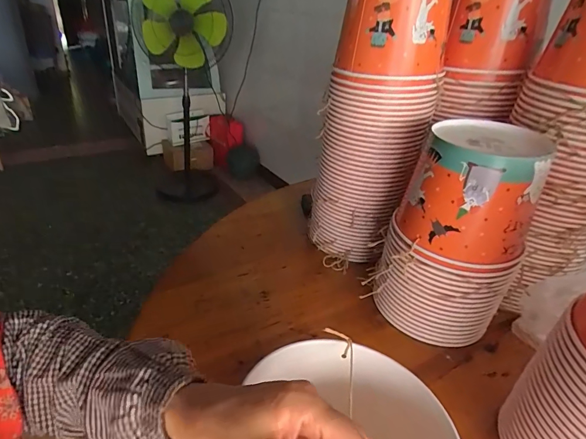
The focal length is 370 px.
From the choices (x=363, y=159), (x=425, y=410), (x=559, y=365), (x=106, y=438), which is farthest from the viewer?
(x=363, y=159)

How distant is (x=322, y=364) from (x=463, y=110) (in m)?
0.45

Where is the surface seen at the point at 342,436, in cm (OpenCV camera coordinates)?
(2.6, 11.8, 20.6)

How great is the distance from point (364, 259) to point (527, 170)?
11.99 inches

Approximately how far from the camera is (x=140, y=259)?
175.2 cm

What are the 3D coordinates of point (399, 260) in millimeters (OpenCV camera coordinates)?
(139, 55, 513)

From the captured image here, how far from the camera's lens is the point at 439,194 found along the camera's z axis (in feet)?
1.51

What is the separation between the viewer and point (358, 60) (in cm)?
52.2

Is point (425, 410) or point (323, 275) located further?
point (323, 275)

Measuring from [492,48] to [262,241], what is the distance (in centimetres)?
47.3

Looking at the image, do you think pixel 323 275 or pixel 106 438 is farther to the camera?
pixel 323 275

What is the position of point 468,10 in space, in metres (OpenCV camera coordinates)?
(0.248, -0.300, 0.564)

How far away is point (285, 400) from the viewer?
0.21m

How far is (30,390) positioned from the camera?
0.926 ft

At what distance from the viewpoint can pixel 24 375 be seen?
287 millimetres

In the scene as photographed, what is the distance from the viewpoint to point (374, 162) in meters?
0.61

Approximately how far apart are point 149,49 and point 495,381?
84.62 inches

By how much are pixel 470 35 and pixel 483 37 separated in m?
0.02

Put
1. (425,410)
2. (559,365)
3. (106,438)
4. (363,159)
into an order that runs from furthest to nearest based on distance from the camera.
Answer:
(363,159)
(559,365)
(425,410)
(106,438)

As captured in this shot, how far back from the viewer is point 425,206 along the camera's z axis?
47.6cm

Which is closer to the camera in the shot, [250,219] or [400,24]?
[400,24]

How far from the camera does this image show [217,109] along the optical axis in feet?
9.17

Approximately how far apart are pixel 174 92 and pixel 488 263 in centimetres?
267.7
